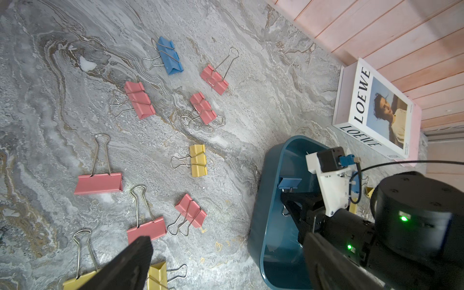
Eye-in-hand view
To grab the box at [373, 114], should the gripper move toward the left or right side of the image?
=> right
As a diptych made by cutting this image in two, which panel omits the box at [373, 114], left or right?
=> left
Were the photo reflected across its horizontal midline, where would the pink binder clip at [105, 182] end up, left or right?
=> left
